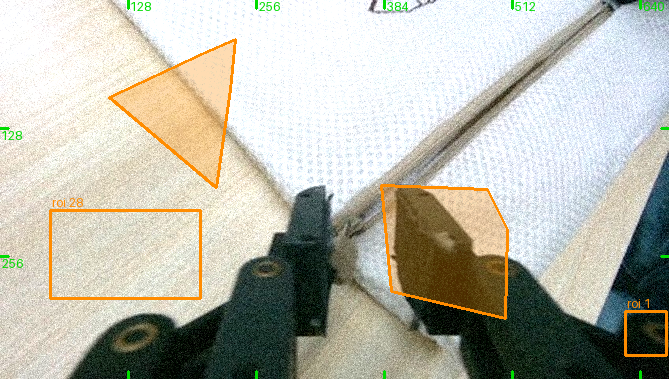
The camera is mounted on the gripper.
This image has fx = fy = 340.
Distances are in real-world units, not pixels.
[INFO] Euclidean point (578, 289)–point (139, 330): 0.168 metres.
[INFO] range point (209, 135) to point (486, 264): 0.123 metres.
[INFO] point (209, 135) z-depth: 0.149 metres.
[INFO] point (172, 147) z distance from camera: 0.144 metres.
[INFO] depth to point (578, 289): 0.149 metres.
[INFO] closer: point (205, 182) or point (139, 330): Point (139, 330).
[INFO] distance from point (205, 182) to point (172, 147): 0.022 metres.
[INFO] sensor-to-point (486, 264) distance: 0.070 metres.
